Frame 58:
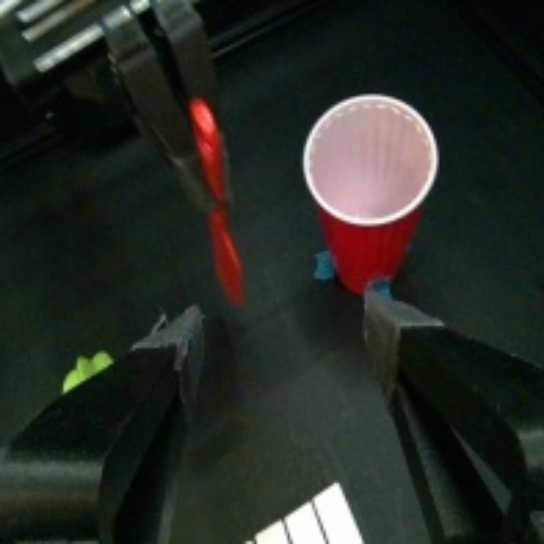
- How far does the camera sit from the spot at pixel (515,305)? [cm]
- Approximately 37.5 cm.
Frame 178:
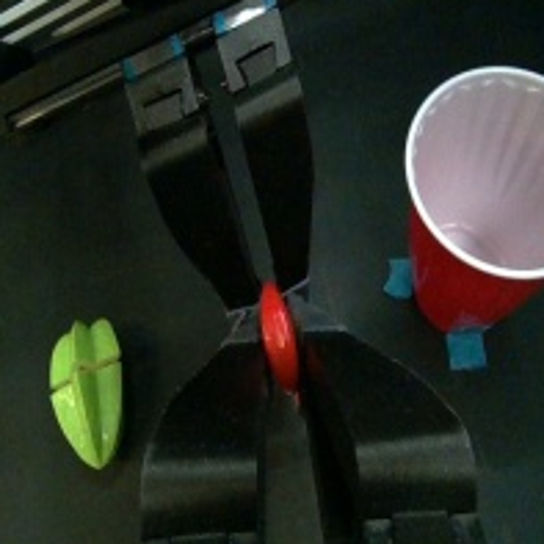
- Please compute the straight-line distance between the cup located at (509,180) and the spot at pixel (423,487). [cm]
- Approximately 23.9 cm.
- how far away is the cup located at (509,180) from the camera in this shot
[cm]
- Approximately 26.6 cm.
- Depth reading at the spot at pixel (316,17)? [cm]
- Approximately 42.6 cm.
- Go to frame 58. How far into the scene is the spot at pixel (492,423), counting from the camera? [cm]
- Approximately 7.9 cm.
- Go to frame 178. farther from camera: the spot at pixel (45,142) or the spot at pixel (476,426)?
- The spot at pixel (45,142).
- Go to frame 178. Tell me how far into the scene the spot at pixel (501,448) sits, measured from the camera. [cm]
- Approximately 26.9 cm.
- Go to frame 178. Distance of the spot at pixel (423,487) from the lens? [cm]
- Approximately 7.1 cm.
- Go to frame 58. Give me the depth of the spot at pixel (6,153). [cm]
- Approximately 55.2 cm.
